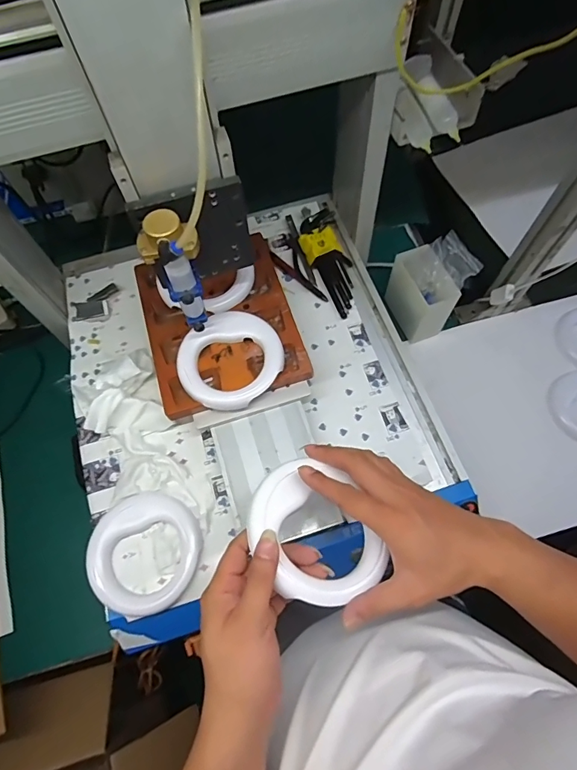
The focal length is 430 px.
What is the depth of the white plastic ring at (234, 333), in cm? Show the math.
Edges: (176, 360), (284, 360)
Physical span: about 13.6 cm
Span in pixels = 284 - 176 = 108 px
Depth = focal length * physical span / span in pixels = 430 * 13.6 / 108 = 54.1 cm
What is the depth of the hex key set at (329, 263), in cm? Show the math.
Edges: (308, 217), (347, 317)
Physical span: about 16.4 cm
Span in pixels = sqrt((347 - 308)^2 + (317 - 217)^2) = 107 px
Depth = focal length * physical span / span in pixels = 430 * 16.4 / 107 = 65.9 cm
